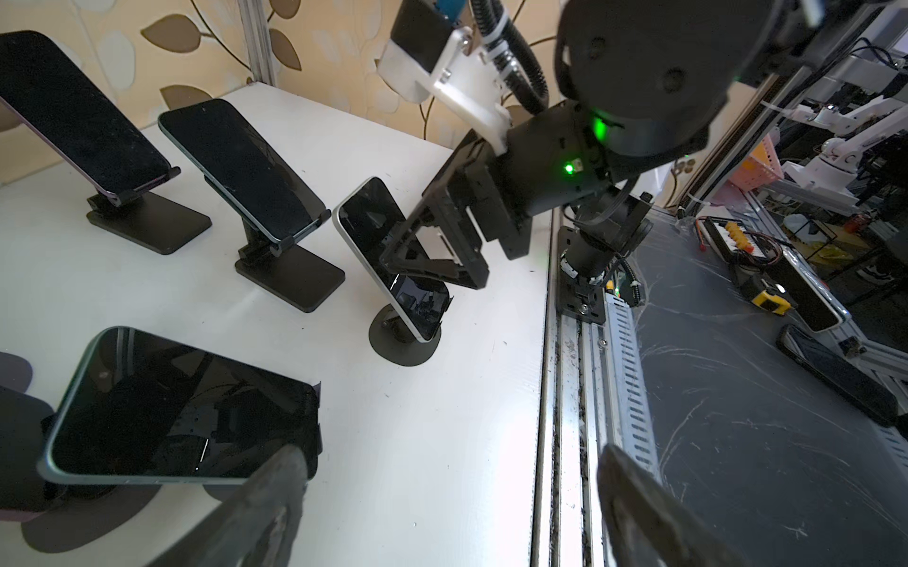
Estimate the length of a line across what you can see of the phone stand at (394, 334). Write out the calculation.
Actual size ≈ 8.1 cm
Edge pixels: (370, 324), (433, 352)
Size in pixels = √((433 - 370)² + (352 - 324)²) = 69 px
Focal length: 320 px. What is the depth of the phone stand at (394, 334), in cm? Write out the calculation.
Distance from the camera = focal length × actual size / size in pixels = 320 × 8.1 / 69 = 37.6 cm
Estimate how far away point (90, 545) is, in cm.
22.0
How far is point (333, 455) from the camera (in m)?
0.28
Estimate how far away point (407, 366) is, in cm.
35.4
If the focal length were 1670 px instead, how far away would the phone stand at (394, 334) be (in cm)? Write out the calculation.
Distance from the camera = focal length × actual size / size in pixels = 1670 × 8.1 / 69 = 196.0 cm
